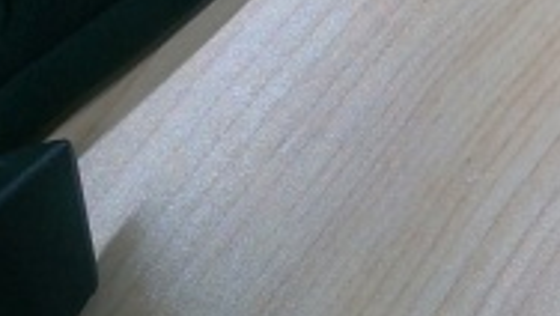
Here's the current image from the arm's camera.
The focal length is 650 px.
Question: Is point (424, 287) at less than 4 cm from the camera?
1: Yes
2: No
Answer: 2

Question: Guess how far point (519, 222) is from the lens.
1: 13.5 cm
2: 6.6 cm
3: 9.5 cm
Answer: 3

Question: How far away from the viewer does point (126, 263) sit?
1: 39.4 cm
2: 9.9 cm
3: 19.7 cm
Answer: 2

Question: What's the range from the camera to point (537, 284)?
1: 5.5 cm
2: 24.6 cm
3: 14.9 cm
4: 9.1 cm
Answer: 4

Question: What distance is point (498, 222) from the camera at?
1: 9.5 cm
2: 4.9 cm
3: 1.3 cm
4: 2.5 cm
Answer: 1

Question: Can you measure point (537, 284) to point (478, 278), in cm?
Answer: 0.9 cm

